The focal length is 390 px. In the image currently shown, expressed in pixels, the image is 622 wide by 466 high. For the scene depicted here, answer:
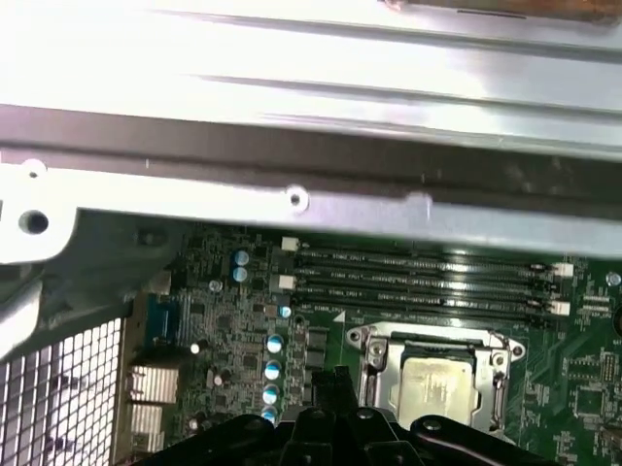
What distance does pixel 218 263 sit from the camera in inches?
8.68

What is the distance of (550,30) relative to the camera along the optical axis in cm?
24.6

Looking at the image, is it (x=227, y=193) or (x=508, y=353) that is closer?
(x=227, y=193)

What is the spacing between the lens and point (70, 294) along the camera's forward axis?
0.360 feet

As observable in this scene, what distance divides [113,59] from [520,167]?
0.263m

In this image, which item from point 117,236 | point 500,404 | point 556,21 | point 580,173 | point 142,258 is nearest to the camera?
point 580,173

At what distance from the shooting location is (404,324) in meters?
0.219

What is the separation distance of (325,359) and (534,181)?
17.2 centimetres

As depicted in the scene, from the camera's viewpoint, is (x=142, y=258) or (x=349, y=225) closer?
(x=349, y=225)

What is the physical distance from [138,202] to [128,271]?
7.3 cm

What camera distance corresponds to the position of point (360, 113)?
0.250 meters

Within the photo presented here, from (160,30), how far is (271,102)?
0.085m

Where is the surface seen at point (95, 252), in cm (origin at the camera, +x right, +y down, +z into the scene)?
(-6.0, 0.4, 10.8)

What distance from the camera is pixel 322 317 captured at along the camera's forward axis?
220 mm

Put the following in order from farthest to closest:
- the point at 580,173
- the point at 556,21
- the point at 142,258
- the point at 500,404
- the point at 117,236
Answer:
the point at 556,21 > the point at 500,404 > the point at 142,258 > the point at 117,236 > the point at 580,173

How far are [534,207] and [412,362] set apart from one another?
0.523 ft

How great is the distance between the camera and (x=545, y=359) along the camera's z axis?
22.0 centimetres

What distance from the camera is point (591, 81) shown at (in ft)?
0.814

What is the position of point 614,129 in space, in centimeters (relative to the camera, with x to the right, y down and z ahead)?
(20.1, -7.1, 25.0)

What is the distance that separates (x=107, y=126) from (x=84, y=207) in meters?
0.016

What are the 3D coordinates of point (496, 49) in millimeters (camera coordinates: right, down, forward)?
(121, -122, 247)

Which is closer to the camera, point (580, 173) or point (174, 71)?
point (580, 173)

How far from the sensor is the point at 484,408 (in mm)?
212
